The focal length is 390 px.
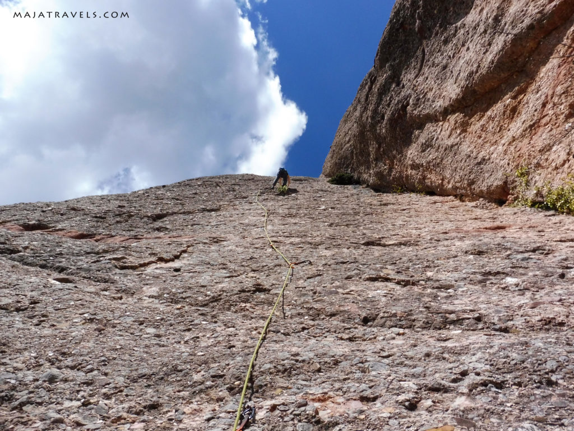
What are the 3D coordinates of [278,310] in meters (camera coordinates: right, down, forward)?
(-0.08, 0.98, 4.00)

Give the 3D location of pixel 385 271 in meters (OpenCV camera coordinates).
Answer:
(1.16, 0.66, 4.55)

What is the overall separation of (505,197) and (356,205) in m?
2.88

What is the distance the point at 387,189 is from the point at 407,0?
4870 mm

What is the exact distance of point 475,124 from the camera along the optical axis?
7441mm

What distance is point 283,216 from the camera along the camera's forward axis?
25.6 feet

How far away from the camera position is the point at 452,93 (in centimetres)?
796

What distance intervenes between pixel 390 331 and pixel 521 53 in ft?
18.6

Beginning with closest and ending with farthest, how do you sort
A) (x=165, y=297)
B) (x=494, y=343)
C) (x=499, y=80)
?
(x=494, y=343) < (x=165, y=297) < (x=499, y=80)

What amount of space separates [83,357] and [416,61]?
9.47m

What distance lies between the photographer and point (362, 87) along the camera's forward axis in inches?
508

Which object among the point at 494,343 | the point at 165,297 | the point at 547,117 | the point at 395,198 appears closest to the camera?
the point at 494,343

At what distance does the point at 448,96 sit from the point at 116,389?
26.0ft

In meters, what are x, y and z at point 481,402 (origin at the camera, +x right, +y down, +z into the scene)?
(1.14, 1.10, 2.27)

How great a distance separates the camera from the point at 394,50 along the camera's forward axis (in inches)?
412

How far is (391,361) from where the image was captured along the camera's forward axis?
2877mm

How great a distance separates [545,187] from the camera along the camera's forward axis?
579cm

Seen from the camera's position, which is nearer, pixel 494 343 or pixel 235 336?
pixel 494 343

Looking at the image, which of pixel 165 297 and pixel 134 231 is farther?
pixel 134 231

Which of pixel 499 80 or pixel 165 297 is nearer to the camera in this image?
pixel 165 297

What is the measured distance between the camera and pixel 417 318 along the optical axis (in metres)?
3.52

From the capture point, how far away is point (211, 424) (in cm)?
243

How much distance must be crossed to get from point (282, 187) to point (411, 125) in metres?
3.65
